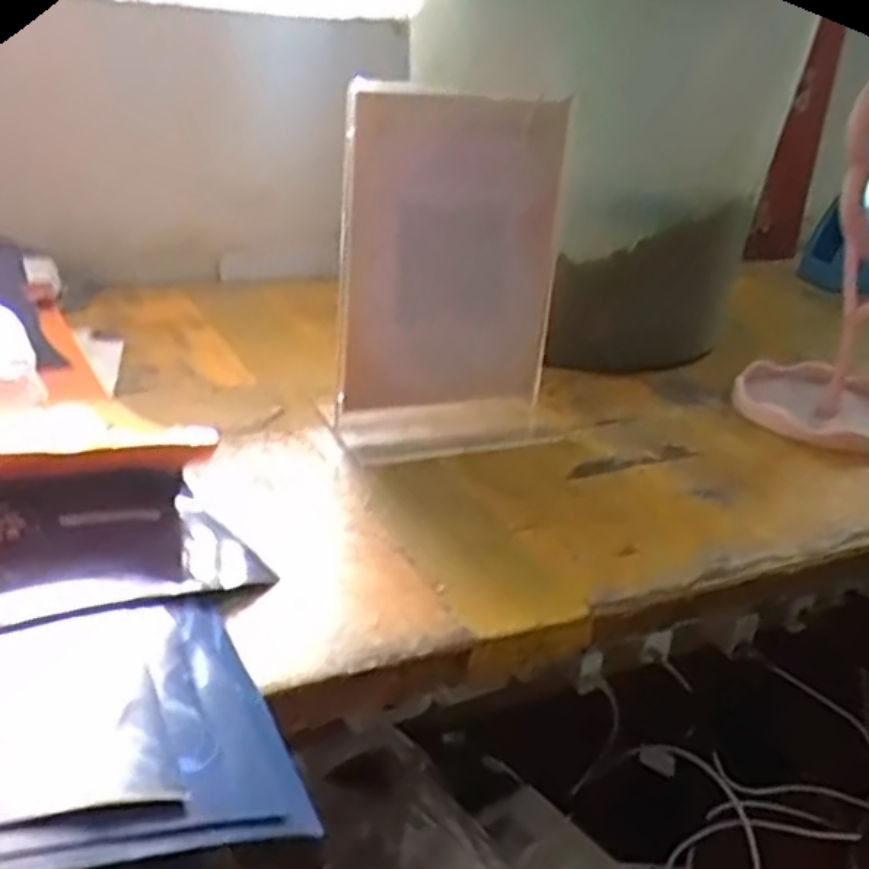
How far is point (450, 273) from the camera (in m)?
0.383
